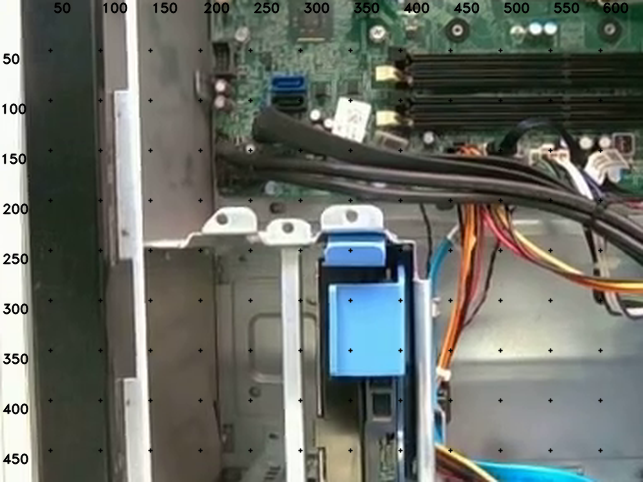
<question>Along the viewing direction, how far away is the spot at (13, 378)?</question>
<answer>~36.3 centimeters</answer>
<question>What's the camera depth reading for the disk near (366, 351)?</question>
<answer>~18.5 centimeters</answer>
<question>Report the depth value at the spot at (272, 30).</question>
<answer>~32.9 centimeters</answer>
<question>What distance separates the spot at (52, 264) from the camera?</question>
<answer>~17.7 centimeters</answer>
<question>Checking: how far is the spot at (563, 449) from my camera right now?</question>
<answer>~33.2 centimeters</answer>
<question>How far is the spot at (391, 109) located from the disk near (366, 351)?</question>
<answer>~16.0 centimeters</answer>
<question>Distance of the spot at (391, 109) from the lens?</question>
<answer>~31.3 centimeters</answer>
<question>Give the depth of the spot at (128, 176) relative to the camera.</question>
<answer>~18.2 centimeters</answer>
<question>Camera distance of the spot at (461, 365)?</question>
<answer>~33.8 centimeters</answer>
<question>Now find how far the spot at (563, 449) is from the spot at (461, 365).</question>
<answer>~7.2 centimeters</answer>
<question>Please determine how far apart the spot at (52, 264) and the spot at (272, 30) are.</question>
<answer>~19.2 centimeters</answer>
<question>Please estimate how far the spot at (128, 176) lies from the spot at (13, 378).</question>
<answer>~22.9 centimeters</answer>
